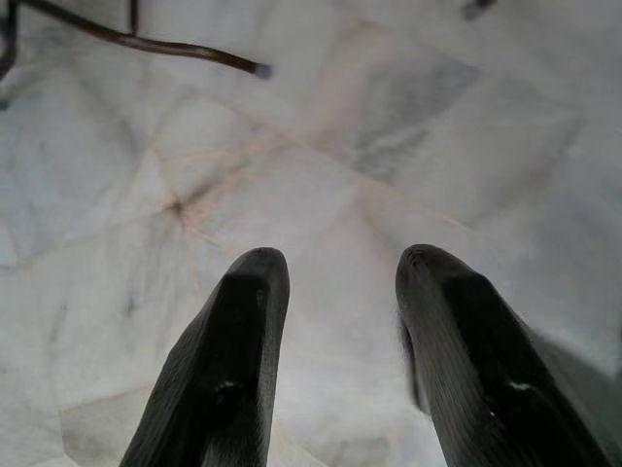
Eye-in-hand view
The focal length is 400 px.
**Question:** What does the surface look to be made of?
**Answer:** Marble or similar stone

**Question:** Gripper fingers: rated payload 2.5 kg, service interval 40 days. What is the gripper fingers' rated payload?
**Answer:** The rated payload is 2.5 kg.

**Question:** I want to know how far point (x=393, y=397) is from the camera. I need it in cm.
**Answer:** 64.9cm

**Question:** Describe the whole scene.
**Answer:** A pair of black, ridged gripper fingers is held open over a pale grey surface with brownish veins. Nothing is between the fingertips. A thin, dark brown bent piece with a greyish tip is at the top left, and a small dark object is partly visible at the top right.

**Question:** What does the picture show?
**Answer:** Two dark gripper fingers reach over a pale, veined stone-like surface, with a thin brown bent rod near the top left.

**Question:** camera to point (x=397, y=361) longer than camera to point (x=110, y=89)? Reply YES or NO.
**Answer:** NO

